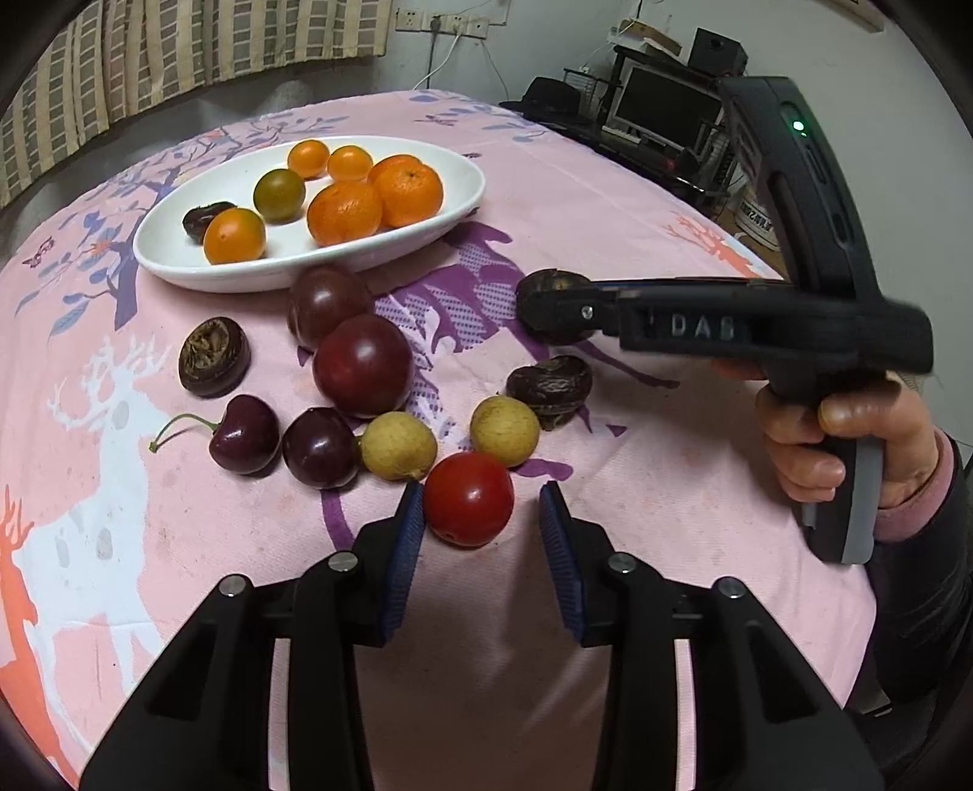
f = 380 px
Q1. If the green-yellow fruit at (x=505, y=429) got shoved toward the dark wrinkled fruit at (x=214, y=358), would it move to the right from the camera's view?
A1. no

Q2. With only rightward moves allowed in the camera's view, which of the dark wrinkled fruit at (x=214, y=358) or the small round red tomato at (x=467, y=501) should be moved to close the gap between them?
A2. the dark wrinkled fruit

